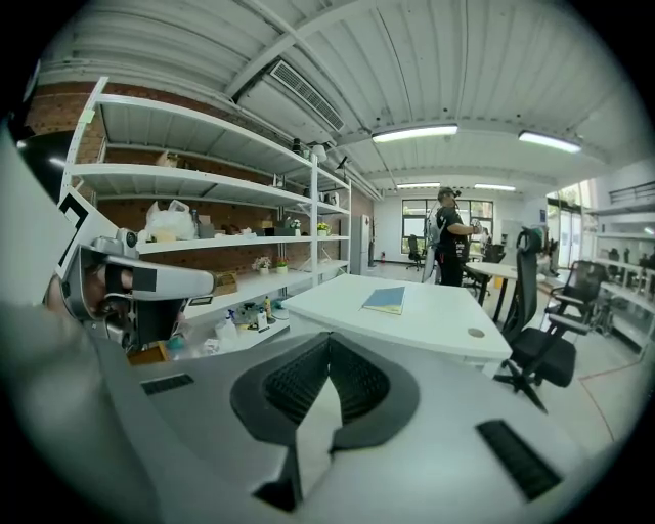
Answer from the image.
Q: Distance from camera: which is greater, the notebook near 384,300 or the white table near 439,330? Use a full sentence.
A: In this photo, of the notebook near 384,300 and the white table near 439,330, the more distant one is the notebook.
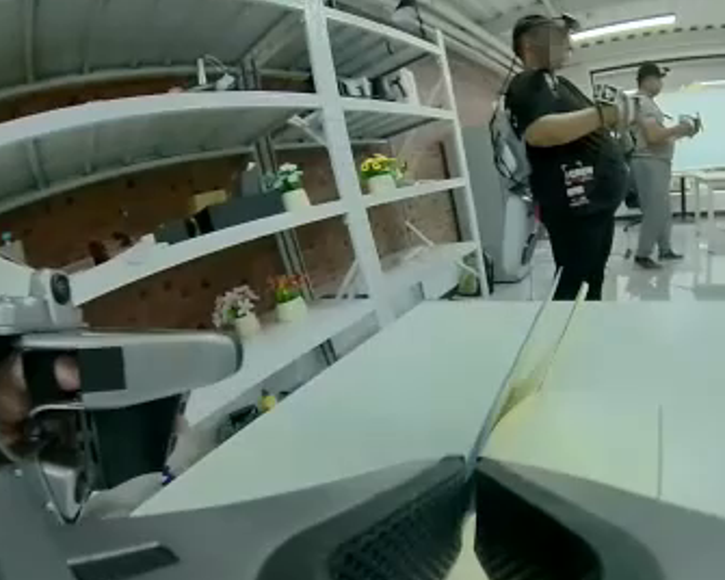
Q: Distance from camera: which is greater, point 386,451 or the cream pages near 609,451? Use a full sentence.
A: In this photo, of point 386,451 and the cream pages near 609,451, the more distant one is point 386,451.
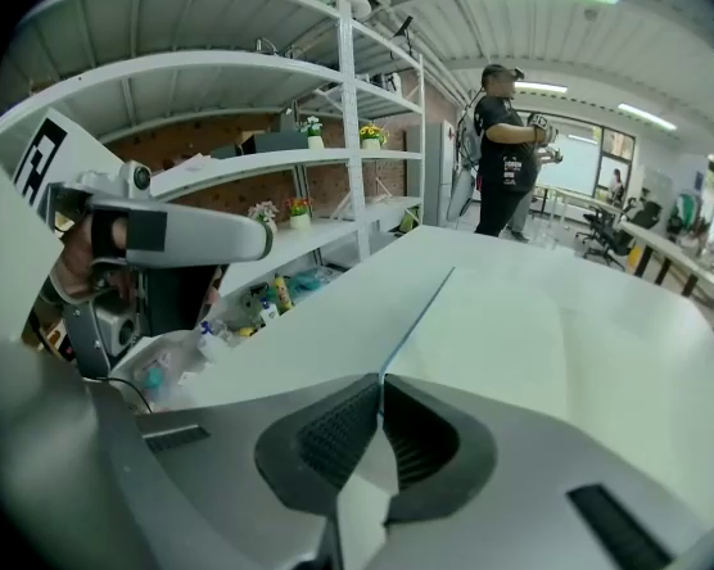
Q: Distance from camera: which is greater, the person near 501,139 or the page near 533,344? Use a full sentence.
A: In this photo, of the person near 501,139 and the page near 533,344, the more distant one is the person.
